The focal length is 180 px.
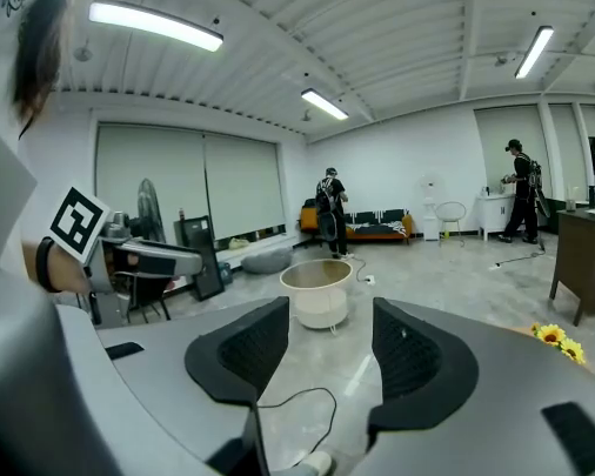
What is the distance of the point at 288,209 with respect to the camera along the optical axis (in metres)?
4.142

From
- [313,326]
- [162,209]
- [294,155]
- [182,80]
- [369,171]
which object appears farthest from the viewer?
[294,155]

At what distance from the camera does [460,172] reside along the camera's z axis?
2391mm

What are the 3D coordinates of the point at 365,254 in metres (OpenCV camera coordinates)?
(1.171, 0.309, 2.970)

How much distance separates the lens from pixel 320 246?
4056 millimetres

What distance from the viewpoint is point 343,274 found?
5.145 feet

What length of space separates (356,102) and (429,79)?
137.4 cm

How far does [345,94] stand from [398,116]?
1637mm

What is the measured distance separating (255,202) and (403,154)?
332.5 centimetres

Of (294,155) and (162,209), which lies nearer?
(162,209)

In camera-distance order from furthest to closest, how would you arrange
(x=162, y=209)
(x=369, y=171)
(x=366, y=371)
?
1. (x=369, y=171)
2. (x=162, y=209)
3. (x=366, y=371)

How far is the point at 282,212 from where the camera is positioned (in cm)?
422.8

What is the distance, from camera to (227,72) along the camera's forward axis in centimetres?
173.1

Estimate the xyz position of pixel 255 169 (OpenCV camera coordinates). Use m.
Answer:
(-0.924, -1.431, 3.627)

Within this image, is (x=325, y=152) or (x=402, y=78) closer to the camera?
(x=402, y=78)

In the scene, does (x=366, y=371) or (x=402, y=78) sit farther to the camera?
(x=402, y=78)

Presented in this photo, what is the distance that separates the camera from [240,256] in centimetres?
322.0

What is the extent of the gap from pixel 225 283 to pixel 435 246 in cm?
350.0

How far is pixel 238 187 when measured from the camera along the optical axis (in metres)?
3.366

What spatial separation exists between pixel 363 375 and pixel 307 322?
1.975ft

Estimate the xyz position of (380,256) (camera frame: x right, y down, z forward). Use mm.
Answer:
(1336, 334, 2705)

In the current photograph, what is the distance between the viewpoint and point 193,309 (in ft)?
6.568

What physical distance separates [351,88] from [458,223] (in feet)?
10.307
